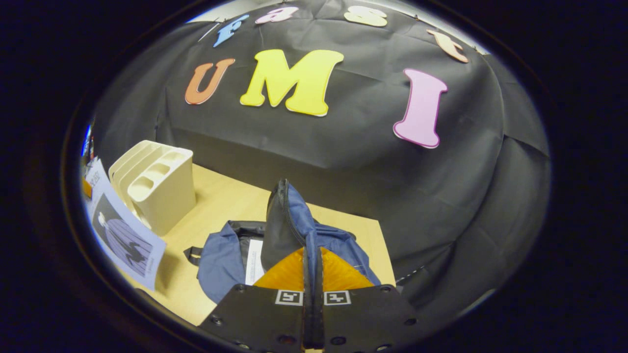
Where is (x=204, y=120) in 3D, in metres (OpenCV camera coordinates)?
(-0.501, -0.378, 0.568)

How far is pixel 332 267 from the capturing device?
105 millimetres

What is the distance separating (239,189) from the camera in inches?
23.95

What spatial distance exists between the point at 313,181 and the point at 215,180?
1.422 ft

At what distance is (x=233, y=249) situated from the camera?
12.20 inches

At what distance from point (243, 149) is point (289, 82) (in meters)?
0.341

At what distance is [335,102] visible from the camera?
0.430m

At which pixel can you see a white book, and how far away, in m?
(253,262), 0.297 m

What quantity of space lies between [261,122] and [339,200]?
1.449 feet

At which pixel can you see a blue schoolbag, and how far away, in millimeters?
(221, 255), 287 millimeters

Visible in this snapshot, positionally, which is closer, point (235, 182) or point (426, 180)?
point (426, 180)

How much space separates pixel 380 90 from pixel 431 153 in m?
0.274

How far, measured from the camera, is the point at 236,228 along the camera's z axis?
0.368 metres

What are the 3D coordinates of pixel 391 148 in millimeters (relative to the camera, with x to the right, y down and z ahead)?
(244, -150, 434)

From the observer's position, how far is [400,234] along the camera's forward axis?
1.867ft

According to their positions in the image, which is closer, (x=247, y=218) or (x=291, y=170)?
(x=247, y=218)

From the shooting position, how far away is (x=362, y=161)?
1.592 feet

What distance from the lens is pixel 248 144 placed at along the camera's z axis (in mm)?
564

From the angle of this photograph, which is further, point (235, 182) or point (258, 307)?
point (235, 182)
